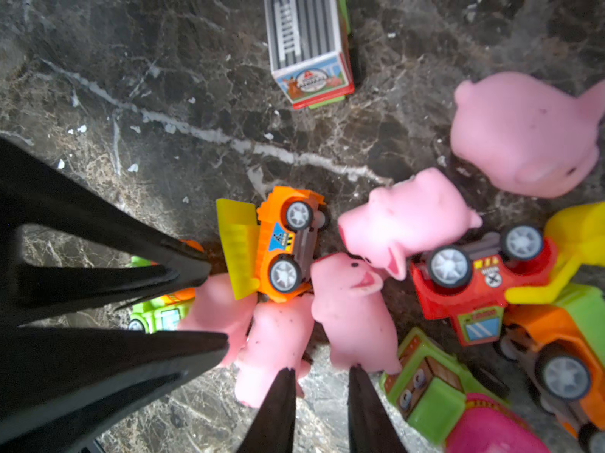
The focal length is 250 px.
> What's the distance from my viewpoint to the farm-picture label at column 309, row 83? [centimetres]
9.9 cm or so.
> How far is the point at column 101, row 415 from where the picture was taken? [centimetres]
7.8 cm.
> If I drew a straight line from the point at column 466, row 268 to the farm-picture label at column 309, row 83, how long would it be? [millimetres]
~83 mm
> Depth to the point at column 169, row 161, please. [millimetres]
159 mm or so.
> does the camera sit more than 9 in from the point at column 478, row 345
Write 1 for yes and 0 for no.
0
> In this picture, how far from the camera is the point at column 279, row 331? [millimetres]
Approximately 104 mm.
